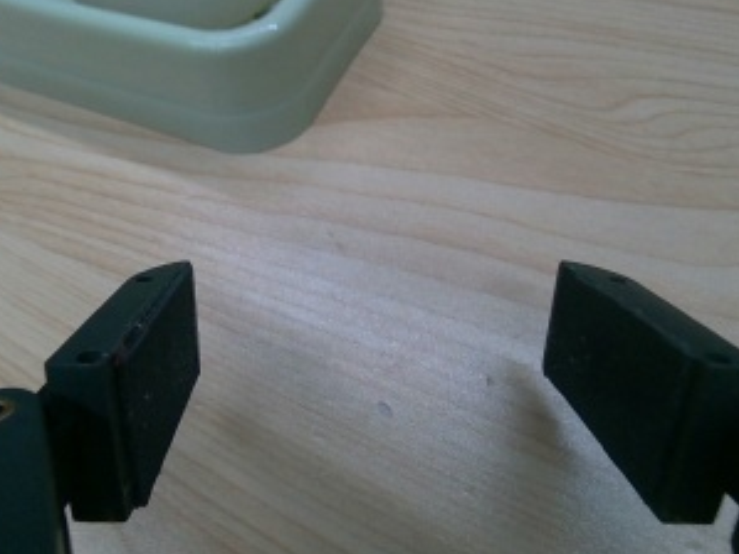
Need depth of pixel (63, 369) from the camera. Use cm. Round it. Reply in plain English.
In this image, the depth of pixel (63, 369) is roughly 6 cm.
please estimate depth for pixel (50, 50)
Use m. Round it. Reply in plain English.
Pixel (50, 50) lies at roughly 0.14 m from the camera.
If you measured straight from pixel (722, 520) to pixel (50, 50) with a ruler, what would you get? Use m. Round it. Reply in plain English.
Between pixel (722, 520) and pixel (50, 50), the distance is 0.18 m.
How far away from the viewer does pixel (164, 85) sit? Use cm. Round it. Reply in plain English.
Pixel (164, 85) is at a depth of 13 cm.
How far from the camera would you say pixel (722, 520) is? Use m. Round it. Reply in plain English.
Pixel (722, 520) sits 0.09 m from the camera.
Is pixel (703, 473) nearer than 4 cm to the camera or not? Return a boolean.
false
